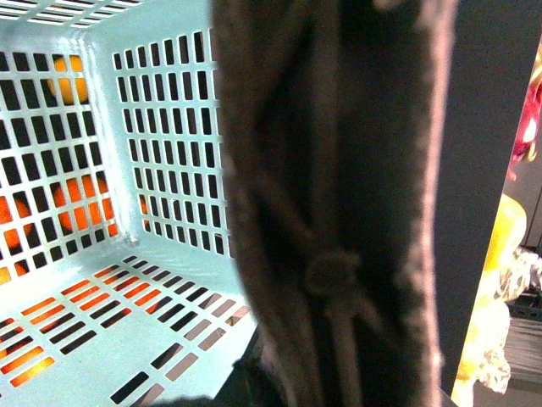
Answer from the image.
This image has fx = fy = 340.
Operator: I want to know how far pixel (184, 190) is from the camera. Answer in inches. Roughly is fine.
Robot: 12 in
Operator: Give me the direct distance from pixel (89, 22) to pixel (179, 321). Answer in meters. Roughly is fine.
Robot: 0.24 m
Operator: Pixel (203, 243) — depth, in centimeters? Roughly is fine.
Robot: 31 cm
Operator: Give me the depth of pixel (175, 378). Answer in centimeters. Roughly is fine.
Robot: 22 cm
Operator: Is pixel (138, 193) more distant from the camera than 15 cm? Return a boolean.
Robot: True
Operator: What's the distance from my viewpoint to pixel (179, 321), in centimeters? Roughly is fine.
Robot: 26 cm
